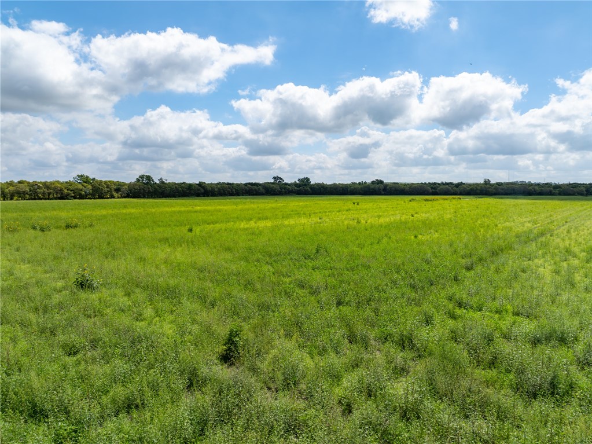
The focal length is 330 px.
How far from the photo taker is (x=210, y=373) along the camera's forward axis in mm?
6170

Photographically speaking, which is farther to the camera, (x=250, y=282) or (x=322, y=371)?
(x=250, y=282)

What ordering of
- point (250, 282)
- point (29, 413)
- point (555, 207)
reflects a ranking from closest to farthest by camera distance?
point (29, 413), point (250, 282), point (555, 207)

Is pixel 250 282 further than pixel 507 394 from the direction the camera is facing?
Yes

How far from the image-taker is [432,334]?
294 inches

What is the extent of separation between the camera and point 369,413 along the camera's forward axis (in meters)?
4.96

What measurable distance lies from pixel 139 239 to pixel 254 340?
18.1m

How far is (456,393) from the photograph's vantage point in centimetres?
543

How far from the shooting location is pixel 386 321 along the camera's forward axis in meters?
8.34

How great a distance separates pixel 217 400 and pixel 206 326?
2.99 metres

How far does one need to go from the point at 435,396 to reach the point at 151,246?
1868 cm

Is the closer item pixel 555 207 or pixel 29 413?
pixel 29 413

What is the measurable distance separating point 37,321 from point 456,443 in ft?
32.6

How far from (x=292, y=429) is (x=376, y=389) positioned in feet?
5.41

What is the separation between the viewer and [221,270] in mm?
13633

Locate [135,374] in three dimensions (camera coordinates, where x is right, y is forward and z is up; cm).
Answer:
(-306, 620, -291)

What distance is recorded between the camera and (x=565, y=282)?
38.2 feet

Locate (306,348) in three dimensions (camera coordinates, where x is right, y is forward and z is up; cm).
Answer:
(23, 720, -280)

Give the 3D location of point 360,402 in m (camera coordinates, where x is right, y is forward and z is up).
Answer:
(1.06, 5.32, -2.95)

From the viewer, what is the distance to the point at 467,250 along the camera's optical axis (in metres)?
17.0

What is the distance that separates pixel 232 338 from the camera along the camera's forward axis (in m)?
7.27

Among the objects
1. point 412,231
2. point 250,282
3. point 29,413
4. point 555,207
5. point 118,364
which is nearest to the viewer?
point 29,413

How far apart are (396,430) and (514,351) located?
353cm
